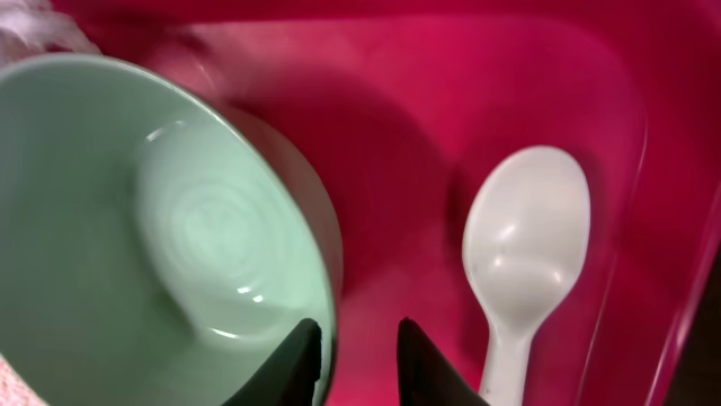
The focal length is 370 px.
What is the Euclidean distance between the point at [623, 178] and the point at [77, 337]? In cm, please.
Best guess: 18 cm.
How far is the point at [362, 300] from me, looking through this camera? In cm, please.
13 cm from the camera.
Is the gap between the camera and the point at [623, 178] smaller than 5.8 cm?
nope
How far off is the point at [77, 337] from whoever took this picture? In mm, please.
Somewhere near 124 mm.
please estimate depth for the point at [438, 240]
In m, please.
Roughly 0.12 m from the viewpoint.
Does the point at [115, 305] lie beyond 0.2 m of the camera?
nope
